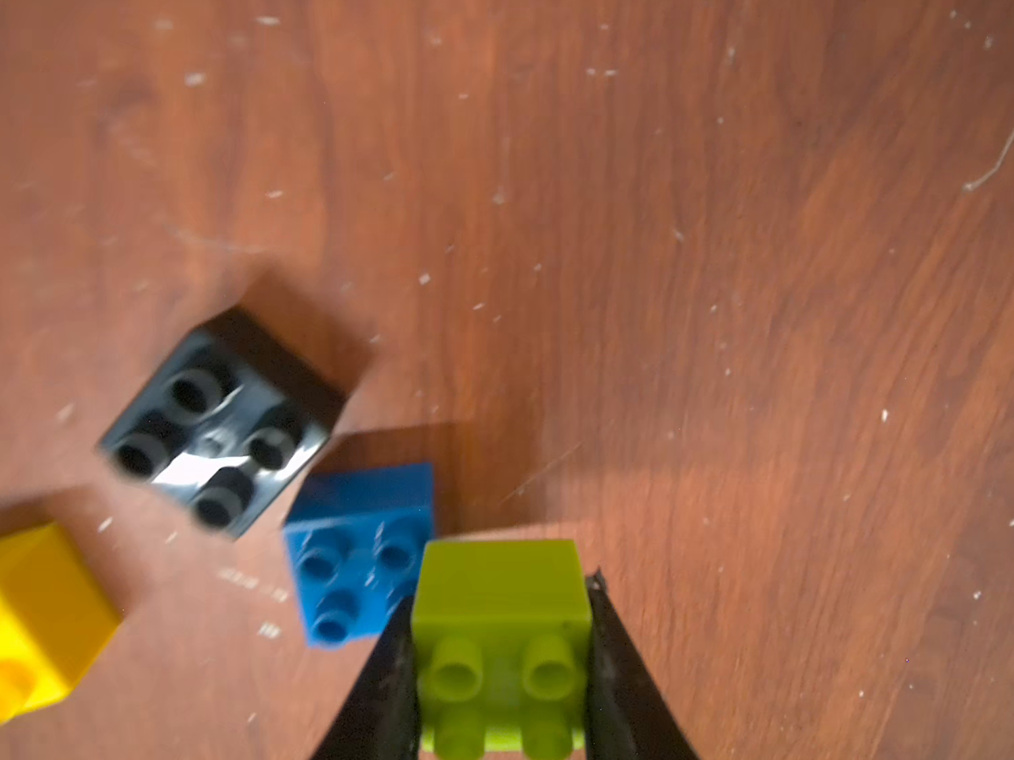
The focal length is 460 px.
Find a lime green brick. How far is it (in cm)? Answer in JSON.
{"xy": [500, 608], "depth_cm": 7.7}
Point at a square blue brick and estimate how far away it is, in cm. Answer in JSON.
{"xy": [361, 520], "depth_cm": 10.0}
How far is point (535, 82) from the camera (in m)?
0.094
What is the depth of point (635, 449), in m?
0.123
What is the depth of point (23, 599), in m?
0.098
